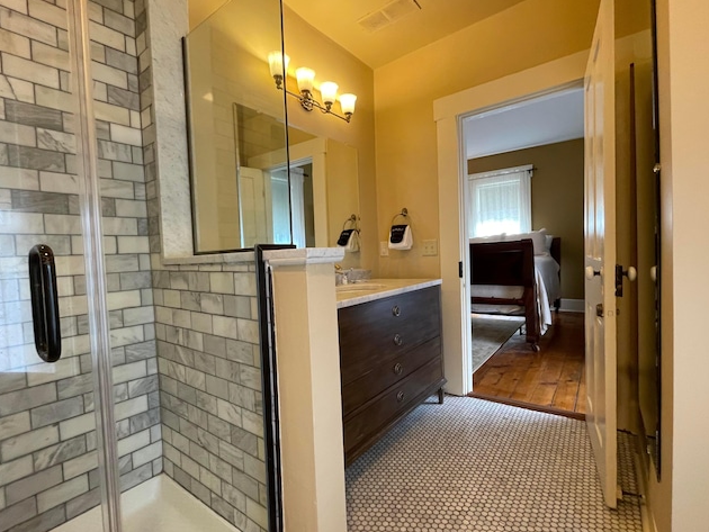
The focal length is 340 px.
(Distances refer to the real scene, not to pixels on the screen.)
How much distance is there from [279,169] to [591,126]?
4.87 ft

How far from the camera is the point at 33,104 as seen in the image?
1193mm

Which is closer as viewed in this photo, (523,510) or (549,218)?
(523,510)

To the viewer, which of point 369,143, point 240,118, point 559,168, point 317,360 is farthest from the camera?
point 559,168

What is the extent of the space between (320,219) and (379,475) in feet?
4.76

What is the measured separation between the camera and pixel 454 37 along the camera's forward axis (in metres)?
2.24

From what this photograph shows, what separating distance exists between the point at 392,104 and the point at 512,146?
3610 mm

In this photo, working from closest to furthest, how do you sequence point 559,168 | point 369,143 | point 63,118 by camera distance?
point 63,118 → point 369,143 → point 559,168

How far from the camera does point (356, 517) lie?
1.33 m

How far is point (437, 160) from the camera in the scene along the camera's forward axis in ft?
7.63

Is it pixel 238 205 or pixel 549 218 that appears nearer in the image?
pixel 238 205

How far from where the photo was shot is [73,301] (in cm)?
127

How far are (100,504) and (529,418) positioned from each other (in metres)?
2.15

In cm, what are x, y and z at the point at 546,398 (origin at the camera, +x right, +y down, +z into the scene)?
(128, 88, 224)

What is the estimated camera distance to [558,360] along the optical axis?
296cm

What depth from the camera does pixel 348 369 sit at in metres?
1.40

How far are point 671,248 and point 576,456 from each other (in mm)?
1274

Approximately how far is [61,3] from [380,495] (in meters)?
2.32

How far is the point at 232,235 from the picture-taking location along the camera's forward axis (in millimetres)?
1525

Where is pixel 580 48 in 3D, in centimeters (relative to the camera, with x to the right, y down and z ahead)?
(124, -119, 184)

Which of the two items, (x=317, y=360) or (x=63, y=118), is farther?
(x=63, y=118)

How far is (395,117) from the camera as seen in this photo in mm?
2546

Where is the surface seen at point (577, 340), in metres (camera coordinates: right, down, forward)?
(2.35, 0.78, 3.54)
